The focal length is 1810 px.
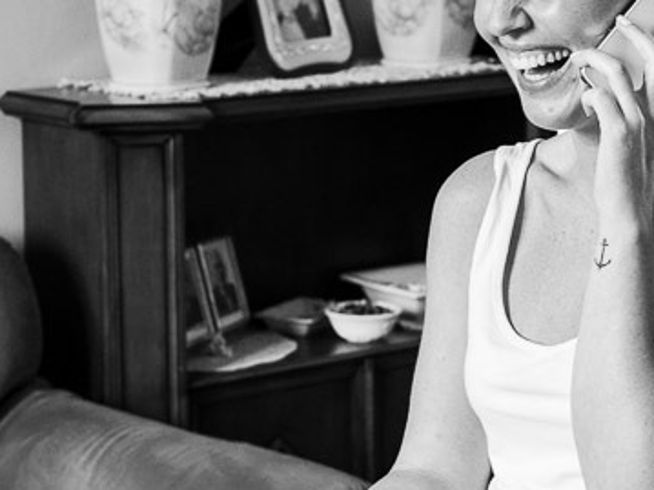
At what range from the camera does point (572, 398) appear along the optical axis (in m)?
1.61

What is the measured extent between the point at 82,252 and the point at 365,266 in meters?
0.82

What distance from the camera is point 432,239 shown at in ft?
6.33

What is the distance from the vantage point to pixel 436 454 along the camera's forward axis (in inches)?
73.6

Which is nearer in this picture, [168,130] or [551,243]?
[551,243]

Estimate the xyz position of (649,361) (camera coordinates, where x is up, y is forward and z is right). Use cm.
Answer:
(-10, 155, 28)

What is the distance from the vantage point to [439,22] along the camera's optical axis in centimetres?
342

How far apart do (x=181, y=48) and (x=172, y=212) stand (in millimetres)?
281

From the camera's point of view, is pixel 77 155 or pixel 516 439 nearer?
pixel 516 439

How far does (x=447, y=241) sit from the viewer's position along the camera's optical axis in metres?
1.91

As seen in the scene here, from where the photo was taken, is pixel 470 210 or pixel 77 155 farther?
pixel 77 155

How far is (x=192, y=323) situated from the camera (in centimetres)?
334

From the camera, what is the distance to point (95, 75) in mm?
3366

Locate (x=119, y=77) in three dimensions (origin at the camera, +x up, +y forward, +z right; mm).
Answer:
(291, 3157, -359)

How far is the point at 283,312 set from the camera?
3491 mm

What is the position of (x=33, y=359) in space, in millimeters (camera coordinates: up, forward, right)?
(-189, 3041, -483)

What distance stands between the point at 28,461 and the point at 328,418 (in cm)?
70

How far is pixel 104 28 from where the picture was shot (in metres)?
3.13

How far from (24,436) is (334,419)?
0.69 m

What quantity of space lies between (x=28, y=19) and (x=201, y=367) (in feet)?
2.29

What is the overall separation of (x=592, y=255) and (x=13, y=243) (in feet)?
5.65
